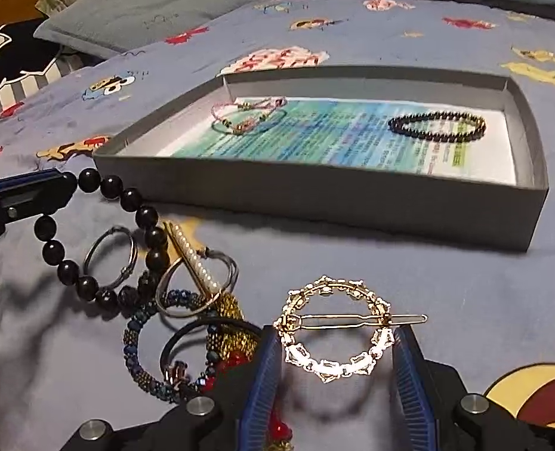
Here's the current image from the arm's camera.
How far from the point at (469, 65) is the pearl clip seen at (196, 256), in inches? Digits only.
15.8
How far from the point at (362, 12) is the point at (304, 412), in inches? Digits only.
35.6
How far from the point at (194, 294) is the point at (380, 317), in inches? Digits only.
4.0
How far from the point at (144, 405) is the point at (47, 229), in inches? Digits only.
4.2
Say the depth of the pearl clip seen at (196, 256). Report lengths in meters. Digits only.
0.200
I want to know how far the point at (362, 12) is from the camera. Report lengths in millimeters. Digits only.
779
